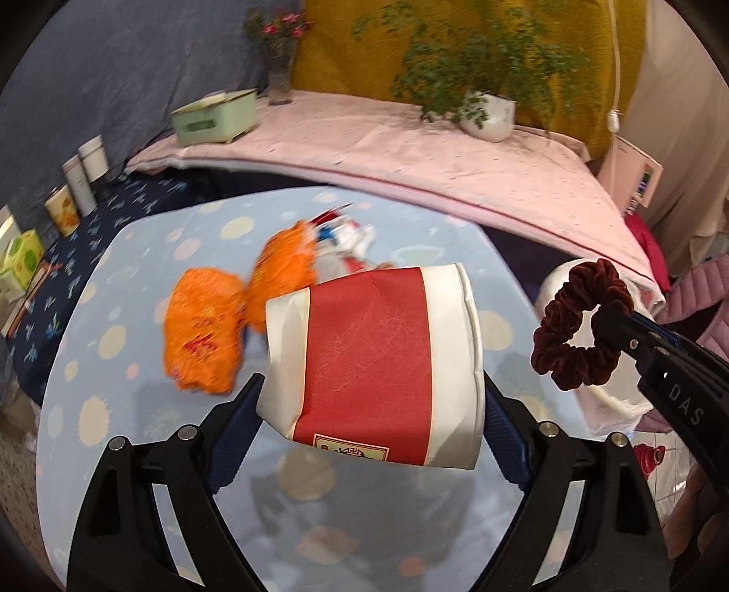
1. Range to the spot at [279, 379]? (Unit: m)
Approx. 0.096 m
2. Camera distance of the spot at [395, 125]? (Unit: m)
Approx. 0.630 m
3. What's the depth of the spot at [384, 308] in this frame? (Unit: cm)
Approx. 10.9 cm
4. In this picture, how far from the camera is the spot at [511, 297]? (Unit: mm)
Approx. 309 mm
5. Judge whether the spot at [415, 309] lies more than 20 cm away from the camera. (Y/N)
N
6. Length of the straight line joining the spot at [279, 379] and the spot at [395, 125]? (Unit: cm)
Approx. 72.0 cm
